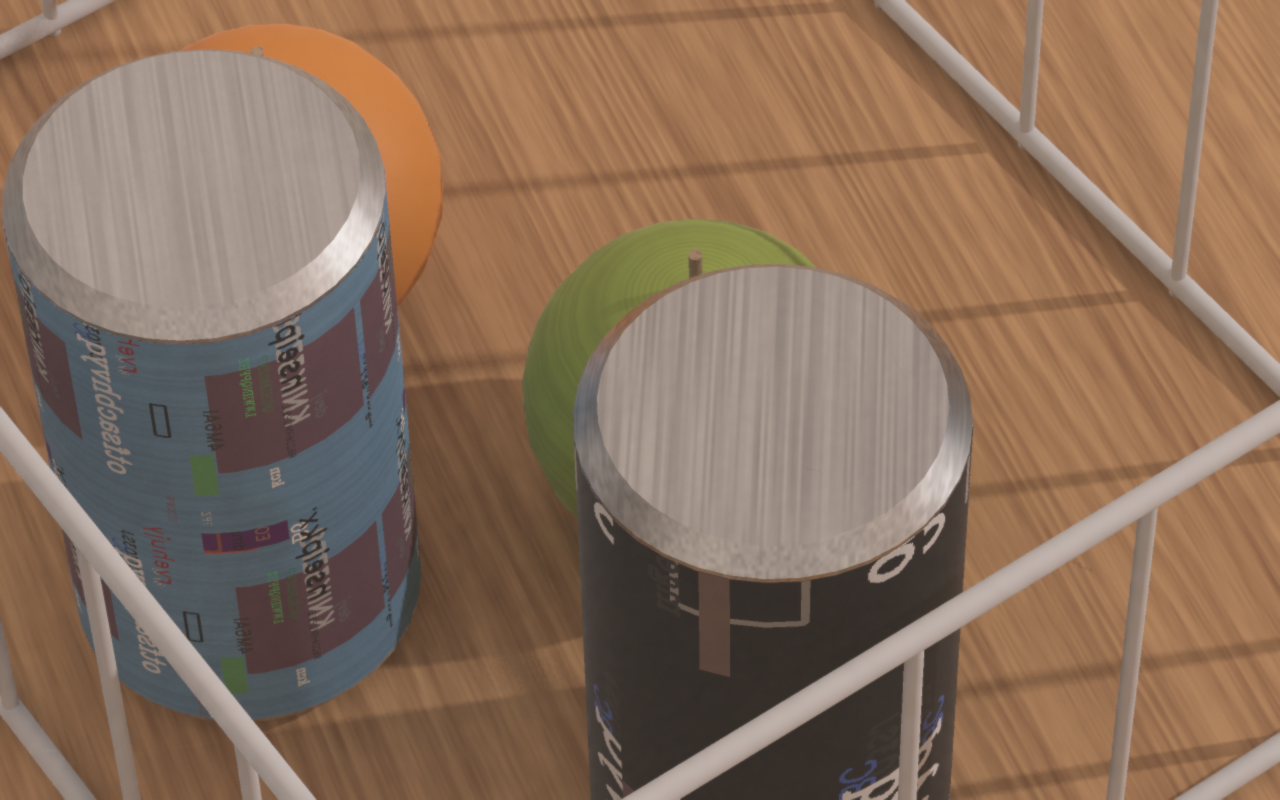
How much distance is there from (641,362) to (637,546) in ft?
0.110

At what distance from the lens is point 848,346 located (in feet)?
2.544

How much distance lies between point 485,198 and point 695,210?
43 mm

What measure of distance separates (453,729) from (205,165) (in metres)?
0.132

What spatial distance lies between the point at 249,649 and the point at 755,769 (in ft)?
0.363

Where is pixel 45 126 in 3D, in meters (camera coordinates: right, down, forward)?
(-0.103, -0.047, 0.809)

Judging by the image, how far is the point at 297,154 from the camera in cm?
80.4

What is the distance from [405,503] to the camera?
86.2cm

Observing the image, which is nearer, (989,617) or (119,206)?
(119,206)

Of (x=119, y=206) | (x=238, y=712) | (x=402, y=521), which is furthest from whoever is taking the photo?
(x=402, y=521)

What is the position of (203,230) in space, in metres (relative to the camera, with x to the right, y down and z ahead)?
(-0.074, -0.029, 0.794)

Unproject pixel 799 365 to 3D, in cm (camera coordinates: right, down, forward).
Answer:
(2.6, -0.6, 77.3)

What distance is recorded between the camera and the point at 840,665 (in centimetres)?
77.4

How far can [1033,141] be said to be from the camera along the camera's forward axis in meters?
0.958

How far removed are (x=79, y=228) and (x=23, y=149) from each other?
23 mm

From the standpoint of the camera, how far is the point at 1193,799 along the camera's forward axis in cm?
85.8

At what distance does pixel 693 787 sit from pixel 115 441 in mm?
138

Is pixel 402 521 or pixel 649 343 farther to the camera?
pixel 402 521

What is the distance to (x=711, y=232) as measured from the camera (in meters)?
0.876

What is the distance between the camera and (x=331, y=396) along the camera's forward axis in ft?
2.660

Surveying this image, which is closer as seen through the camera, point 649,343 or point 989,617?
point 649,343

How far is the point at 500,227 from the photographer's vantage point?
953mm

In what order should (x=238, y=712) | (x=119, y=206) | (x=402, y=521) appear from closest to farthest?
(x=238, y=712), (x=119, y=206), (x=402, y=521)
